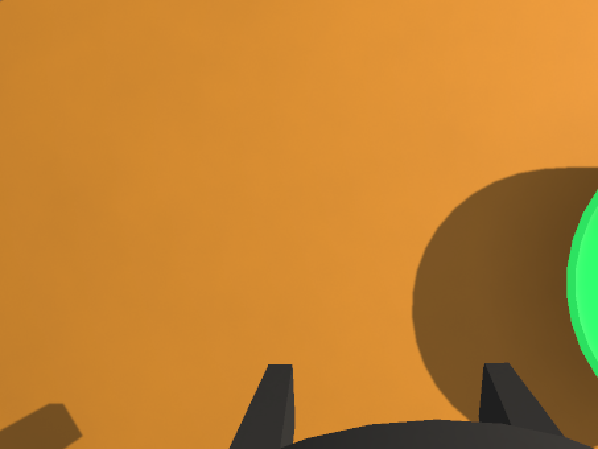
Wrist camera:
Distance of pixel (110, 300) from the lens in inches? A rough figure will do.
10 in
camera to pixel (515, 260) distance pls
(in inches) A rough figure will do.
9 in
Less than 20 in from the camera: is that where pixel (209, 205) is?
Yep
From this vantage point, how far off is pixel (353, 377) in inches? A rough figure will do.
9 in
